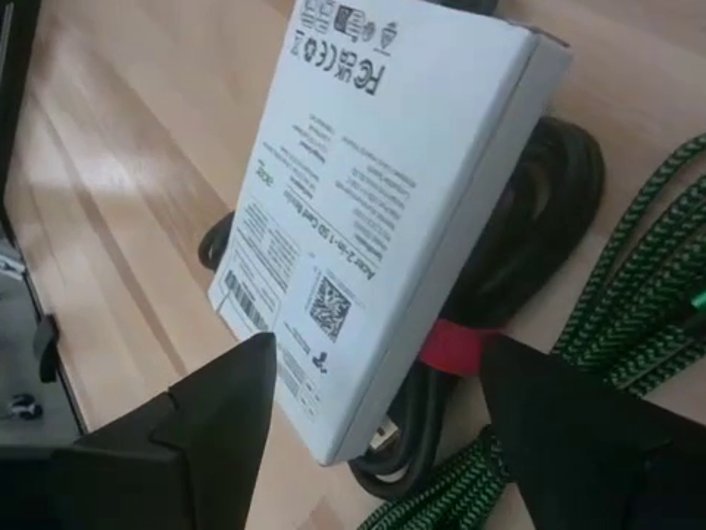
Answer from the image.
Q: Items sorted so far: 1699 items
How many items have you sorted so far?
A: I have sorted 1699 items so far.
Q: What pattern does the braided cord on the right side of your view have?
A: Green and black zigzag weave
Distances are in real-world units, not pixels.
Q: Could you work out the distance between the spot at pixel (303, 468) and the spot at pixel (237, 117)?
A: 16.1 centimeters
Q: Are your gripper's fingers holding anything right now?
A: No, nothing appears to be gripped, though the white box is just in front of the fingers.
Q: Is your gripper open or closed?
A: Open
